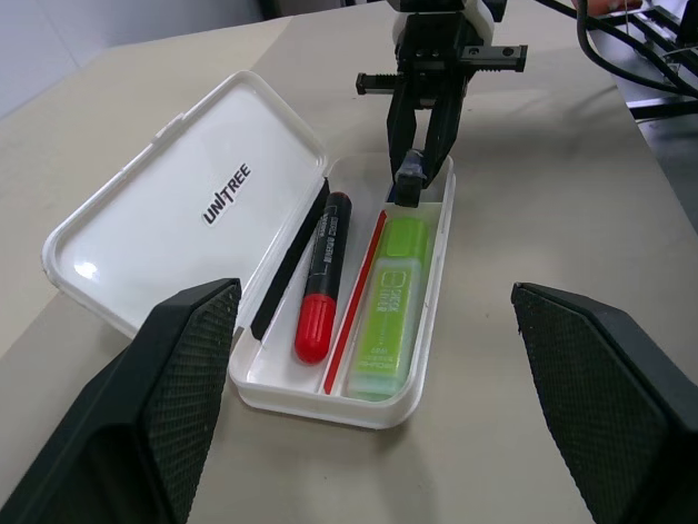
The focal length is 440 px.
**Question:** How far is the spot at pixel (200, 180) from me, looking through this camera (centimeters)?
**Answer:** 23.2 cm

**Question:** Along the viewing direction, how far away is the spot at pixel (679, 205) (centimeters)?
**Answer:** 24.1 cm

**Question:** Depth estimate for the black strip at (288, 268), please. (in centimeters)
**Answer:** 25.7 cm

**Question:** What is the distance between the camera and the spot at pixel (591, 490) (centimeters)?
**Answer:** 7.0 cm

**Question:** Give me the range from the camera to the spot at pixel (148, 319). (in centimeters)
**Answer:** 7.3 cm

